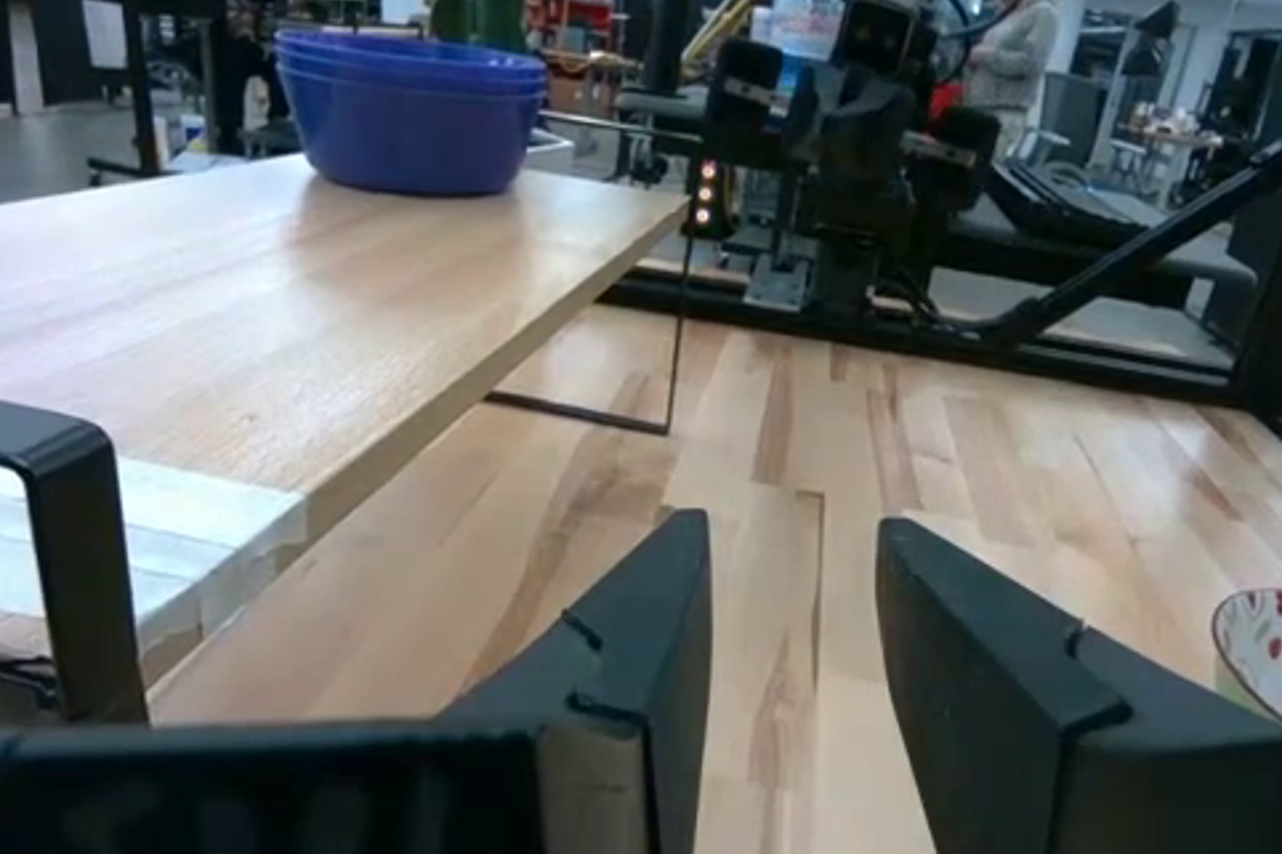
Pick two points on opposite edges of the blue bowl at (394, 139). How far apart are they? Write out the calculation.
Actual size ≈ 10.2 cm
Edges: (298, 125), (525, 151)
Apparent size = √((525 − 298)² + (151 − 125)²) = 228 px
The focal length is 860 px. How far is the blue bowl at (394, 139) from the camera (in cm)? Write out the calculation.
Distance = focal length × actual size ÷ apparent size = 860 × 10.2 ÷ 228 = 38.5 cm
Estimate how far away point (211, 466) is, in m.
0.17
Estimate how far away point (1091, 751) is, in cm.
5.8
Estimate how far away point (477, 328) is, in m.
0.26
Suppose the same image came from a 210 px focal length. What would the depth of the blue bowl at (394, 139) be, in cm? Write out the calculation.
Distance = focal length × actual size ÷ apparent size = 210 × 10.2 ÷ 228 = 9.4 cm
